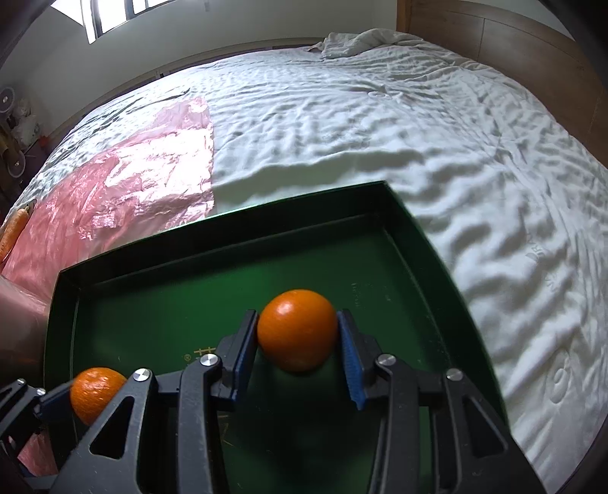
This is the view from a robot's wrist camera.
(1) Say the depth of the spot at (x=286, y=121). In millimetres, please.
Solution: Depth: 281 mm.
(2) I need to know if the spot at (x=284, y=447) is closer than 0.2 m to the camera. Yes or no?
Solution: Yes
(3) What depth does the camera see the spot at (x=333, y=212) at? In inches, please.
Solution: I'd estimate 7 in.
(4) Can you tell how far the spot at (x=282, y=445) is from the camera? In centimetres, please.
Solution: The depth is 10 cm.
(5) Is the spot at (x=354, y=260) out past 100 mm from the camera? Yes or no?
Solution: Yes
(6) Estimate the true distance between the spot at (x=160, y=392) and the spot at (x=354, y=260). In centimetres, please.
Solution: Just about 14 cm.
